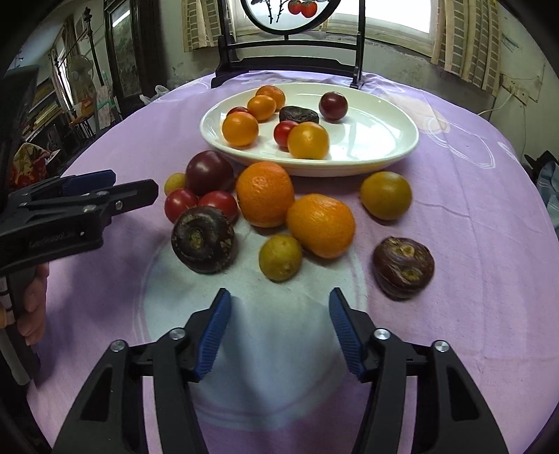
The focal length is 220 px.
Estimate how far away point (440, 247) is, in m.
0.14
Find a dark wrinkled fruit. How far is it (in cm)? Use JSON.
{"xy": [202, 238], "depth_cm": 12.5}
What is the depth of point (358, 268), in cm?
13.4
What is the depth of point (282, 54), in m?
0.83
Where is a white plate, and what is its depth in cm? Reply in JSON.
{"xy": [375, 134], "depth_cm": 22.0}
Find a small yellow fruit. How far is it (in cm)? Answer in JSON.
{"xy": [280, 257], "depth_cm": 11.9}
